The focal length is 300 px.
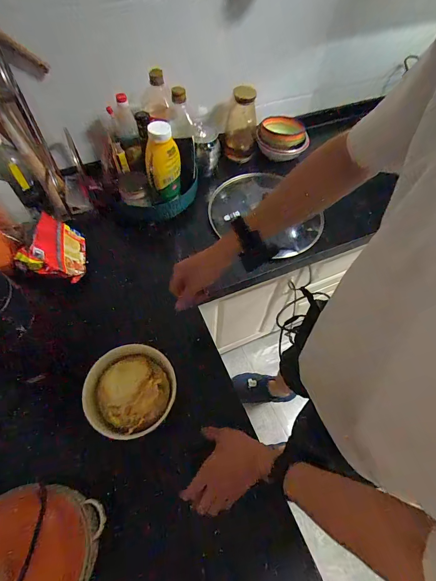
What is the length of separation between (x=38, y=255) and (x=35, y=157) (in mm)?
296

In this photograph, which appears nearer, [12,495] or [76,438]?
[12,495]

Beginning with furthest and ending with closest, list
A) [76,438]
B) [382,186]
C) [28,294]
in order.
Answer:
[382,186] → [28,294] → [76,438]

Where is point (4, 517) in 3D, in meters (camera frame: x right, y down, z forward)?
(-0.343, 0.363, 0.487)

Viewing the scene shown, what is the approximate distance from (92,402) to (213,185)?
0.767m

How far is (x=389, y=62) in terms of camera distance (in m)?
1.091

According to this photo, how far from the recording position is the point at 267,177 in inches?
39.72

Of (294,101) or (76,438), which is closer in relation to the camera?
(76,438)

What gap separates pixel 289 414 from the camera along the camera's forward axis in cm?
135.0

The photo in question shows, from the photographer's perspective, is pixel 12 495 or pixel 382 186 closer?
pixel 12 495

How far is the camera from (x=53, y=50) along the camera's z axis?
60.7 centimetres

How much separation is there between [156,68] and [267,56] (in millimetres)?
383

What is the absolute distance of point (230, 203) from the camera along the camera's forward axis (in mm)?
1009

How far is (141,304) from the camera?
88.3cm

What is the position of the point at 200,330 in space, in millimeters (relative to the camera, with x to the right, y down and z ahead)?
(-55, 122, 931)

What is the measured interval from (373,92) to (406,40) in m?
0.165

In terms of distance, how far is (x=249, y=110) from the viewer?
974 mm

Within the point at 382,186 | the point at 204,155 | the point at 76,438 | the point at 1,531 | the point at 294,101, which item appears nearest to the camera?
the point at 1,531

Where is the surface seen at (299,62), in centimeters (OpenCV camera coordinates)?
(25.9, -72.8, 96.7)

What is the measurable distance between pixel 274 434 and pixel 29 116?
1397mm

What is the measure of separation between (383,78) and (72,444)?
4.988 feet

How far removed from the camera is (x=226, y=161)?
100.4 cm

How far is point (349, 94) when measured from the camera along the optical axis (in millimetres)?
1134
